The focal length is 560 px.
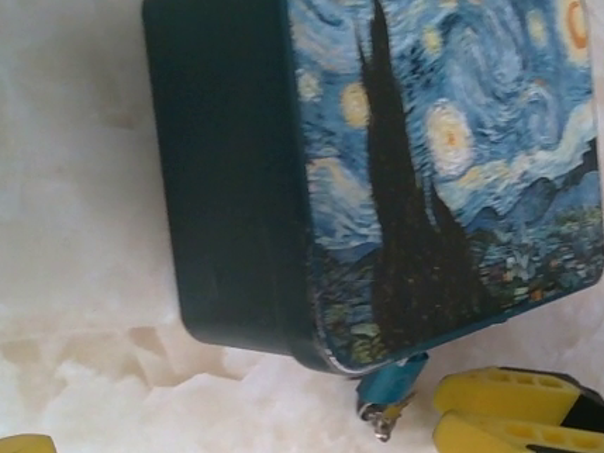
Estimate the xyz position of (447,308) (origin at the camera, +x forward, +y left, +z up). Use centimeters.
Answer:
(16.2, -4.3, -2.5)

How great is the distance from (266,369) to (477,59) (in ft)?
0.44

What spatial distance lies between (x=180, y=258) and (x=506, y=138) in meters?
0.12

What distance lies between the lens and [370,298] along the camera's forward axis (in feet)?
0.47

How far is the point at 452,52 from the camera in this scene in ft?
0.57

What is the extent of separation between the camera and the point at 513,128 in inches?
7.62

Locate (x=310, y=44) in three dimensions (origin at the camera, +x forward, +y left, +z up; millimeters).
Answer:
(135, -2, 43)

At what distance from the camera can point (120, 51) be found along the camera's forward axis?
7.30 inches

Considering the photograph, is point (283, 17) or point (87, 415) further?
point (87, 415)

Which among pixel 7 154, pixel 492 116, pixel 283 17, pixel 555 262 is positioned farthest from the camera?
pixel 555 262

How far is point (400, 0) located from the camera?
0.16 metres

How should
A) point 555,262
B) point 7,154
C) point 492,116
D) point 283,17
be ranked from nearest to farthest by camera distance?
point 283,17 → point 7,154 → point 492,116 → point 555,262

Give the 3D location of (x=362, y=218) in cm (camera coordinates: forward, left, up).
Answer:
(14.2, -1.6, 0.2)

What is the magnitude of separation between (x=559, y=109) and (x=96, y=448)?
0.679ft

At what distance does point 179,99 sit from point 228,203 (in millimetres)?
40

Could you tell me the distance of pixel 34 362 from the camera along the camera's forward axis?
0.524 ft

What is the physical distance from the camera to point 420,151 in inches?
6.26

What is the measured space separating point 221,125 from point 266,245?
37 millimetres

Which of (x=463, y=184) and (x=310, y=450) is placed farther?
(x=310, y=450)

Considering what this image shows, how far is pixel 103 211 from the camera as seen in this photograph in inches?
6.96

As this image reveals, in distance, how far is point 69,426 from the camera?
0.16m

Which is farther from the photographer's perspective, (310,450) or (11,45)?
(310,450)

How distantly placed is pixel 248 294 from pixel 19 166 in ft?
0.25
